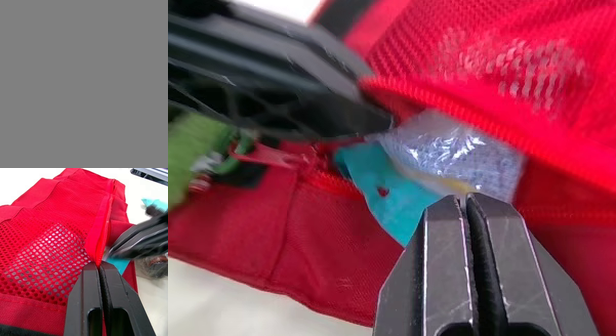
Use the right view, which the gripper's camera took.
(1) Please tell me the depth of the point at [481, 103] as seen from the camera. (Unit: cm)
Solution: 9.5
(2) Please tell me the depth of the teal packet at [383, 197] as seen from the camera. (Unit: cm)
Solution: 12.2
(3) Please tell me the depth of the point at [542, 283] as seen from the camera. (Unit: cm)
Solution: 6.1
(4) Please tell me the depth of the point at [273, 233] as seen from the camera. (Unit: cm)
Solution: 13.6
